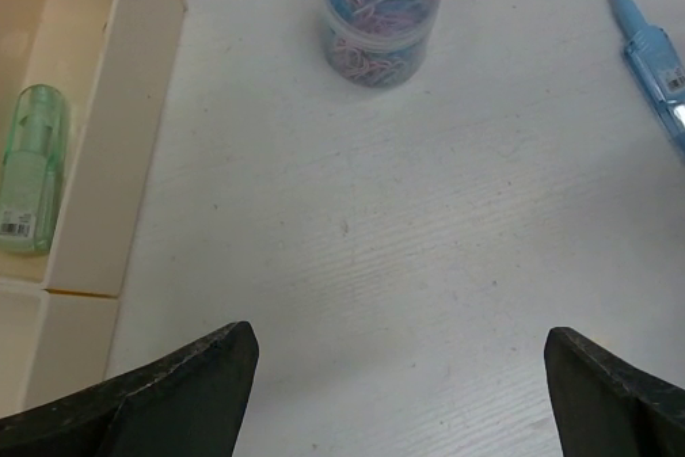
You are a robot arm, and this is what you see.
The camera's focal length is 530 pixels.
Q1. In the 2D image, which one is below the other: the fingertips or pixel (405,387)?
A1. pixel (405,387)

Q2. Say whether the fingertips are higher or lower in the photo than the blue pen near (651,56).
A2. lower

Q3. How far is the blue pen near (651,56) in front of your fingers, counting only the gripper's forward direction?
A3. roughly 22.0 centimetres

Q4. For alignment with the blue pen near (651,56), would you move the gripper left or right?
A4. right

